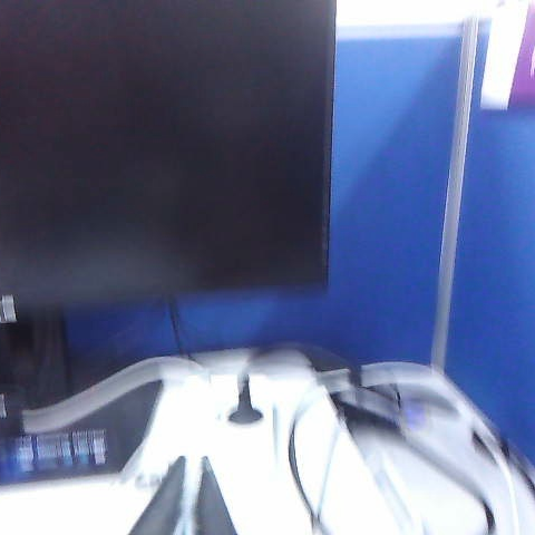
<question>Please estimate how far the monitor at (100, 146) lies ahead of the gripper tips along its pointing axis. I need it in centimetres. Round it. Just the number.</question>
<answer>35</answer>
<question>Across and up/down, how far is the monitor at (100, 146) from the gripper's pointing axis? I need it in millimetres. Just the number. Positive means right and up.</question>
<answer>(-114, -55)</answer>
